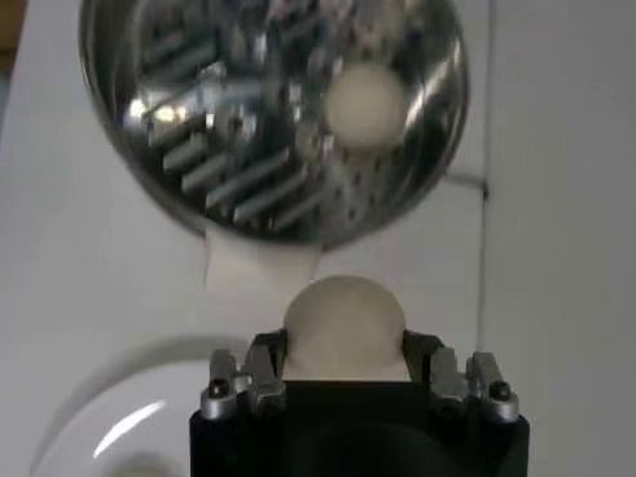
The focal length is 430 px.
| foreground pick, the surface at (483, 455) vs the open pot located at (271, 110) | the surface at (483, 455) |
| point-to-point distance the surface at (516, 292)–the open pot located at (271, 110) | 434 mm |
| depth reading for the held bun located at (345, 328) | 222 mm |
